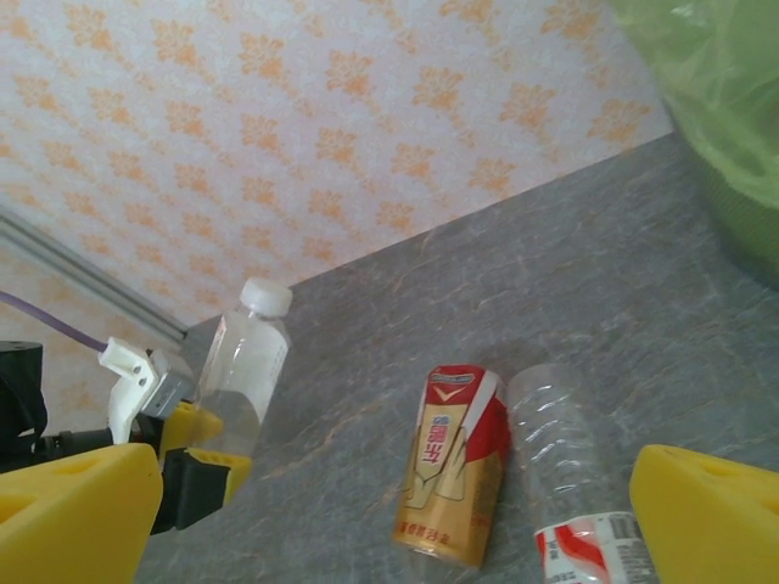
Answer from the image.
Is the bottle at (588, 535) positioned less than 10 centimeters from the arm's fingertips?
[A] No
[B] Yes
Answer:
A
Is the cap positioned less than 60 centimeters from the arm's fingertips?
[A] Yes
[B] No
Answer:
A
